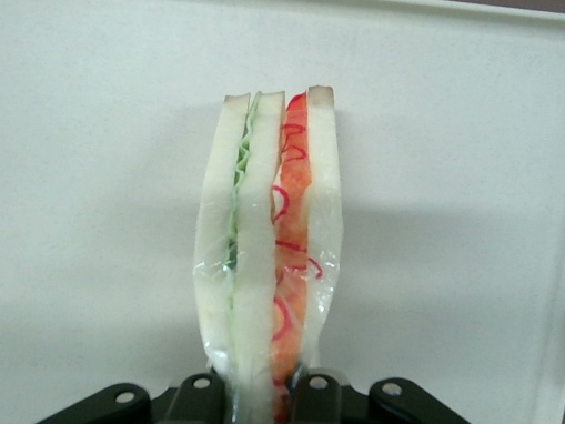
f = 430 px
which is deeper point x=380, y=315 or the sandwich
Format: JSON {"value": "point x=380, y=315"}
